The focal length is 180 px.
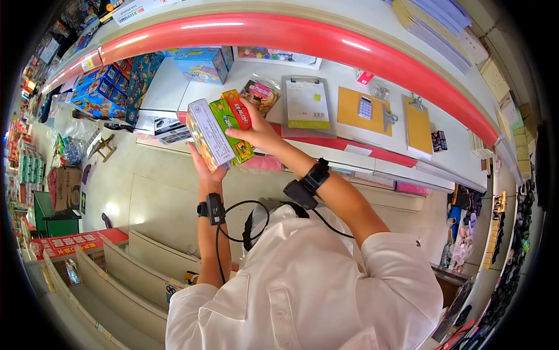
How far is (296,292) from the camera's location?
0.19 metres

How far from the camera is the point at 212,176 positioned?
42.1cm

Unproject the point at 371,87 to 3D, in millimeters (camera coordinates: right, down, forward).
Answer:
(344, -288, 544)

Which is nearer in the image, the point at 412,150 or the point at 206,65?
the point at 206,65

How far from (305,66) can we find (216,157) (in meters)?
0.45

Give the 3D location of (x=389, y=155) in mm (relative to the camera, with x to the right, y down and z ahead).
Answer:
(397, -38, 544)

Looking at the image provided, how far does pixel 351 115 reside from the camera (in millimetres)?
536

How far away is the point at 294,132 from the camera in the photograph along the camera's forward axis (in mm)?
503

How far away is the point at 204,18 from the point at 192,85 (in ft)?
1.51

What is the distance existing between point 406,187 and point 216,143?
154.0 cm

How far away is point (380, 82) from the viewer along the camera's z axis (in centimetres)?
52.8

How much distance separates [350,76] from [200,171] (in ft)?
1.94

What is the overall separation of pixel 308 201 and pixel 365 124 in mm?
362

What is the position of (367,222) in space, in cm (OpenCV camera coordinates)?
(15.8, 9.8, 27.6)

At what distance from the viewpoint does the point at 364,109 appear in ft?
1.75

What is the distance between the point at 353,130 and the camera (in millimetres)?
521

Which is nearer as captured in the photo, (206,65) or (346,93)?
(206,65)

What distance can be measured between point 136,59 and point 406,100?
3.394ft

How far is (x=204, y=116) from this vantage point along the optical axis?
12.93 inches

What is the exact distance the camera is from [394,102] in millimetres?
551
